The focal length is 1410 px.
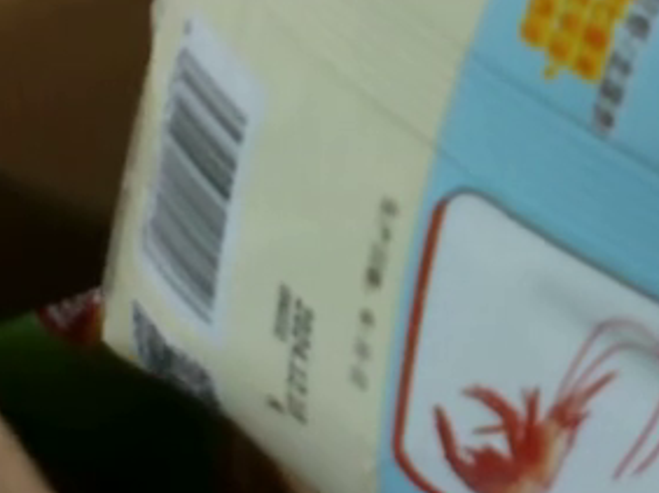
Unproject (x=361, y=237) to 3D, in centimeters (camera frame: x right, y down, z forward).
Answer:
(0.4, -0.1, 16.1)

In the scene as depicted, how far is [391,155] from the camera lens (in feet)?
0.513

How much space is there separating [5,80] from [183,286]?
0.425ft

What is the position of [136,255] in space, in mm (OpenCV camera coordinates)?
(-25, 1, 192)

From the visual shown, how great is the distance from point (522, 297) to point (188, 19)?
0.061 m

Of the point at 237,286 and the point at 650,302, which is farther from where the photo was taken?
the point at 237,286

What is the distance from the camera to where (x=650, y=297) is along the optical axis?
0.133 metres

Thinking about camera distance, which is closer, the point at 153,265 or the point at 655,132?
the point at 655,132

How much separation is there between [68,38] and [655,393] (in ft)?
0.654

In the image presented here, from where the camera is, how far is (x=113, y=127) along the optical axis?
318mm

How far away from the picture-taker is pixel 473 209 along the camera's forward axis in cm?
14.7

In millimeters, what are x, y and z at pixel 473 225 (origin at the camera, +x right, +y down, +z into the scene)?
(15, -2, 148)

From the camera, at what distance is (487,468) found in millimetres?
149

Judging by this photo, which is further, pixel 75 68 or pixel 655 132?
pixel 75 68

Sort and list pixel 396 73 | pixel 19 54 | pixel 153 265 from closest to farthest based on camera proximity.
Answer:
1. pixel 396 73
2. pixel 153 265
3. pixel 19 54

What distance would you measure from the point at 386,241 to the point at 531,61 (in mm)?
28

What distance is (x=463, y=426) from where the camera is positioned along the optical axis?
0.151 metres

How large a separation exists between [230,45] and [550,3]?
0.155 feet

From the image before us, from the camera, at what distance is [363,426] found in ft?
0.535

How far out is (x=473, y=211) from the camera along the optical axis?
0.484ft

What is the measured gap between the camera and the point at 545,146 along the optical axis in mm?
140

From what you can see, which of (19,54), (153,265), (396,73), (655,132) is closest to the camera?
(655,132)
